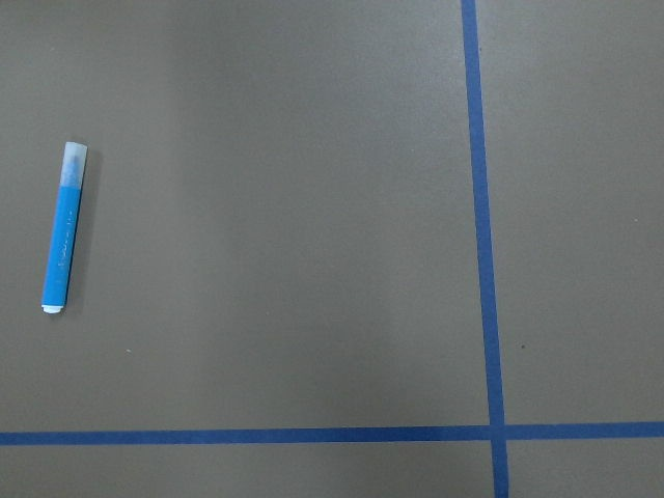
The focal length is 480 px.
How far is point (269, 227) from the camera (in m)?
0.360
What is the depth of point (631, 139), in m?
0.331
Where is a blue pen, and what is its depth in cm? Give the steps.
Position in the image: (56, 282)
Endpoints: (52, 312), (75, 143)
Size in pixels = sqrt((75 - 52)^2 + (312 - 143)^2) = 171 px
Physical size: about 13.3 cm
Depth = focal length * physical size / size in pixels = 480 * 13.3 / 171 = 37.3 cm
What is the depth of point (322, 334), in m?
0.348
